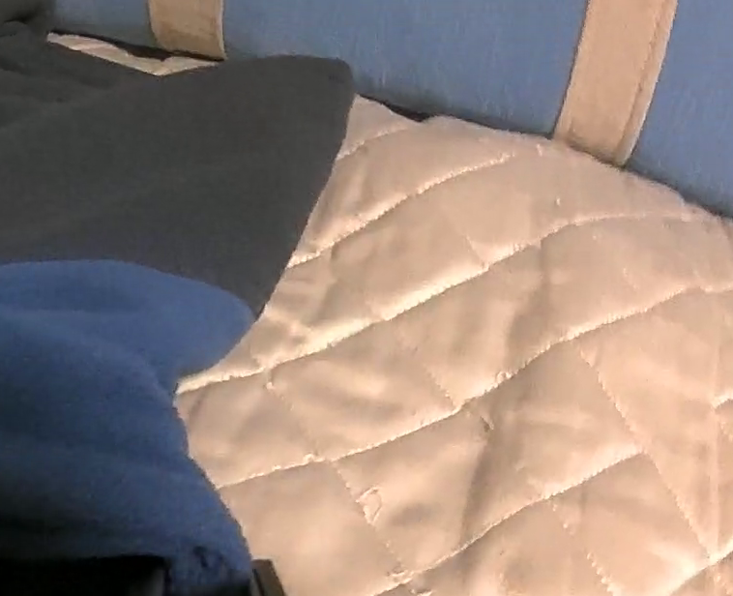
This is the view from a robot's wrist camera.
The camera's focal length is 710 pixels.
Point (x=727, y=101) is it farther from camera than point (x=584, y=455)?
yes
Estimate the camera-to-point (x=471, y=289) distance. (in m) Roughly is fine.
0.25
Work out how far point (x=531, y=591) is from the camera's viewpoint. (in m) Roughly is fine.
0.18
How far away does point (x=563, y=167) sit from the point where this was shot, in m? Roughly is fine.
0.31
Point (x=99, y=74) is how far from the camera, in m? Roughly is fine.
0.31
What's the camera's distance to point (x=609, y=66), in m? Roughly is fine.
0.32
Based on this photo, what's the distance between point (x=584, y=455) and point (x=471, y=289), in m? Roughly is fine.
0.07
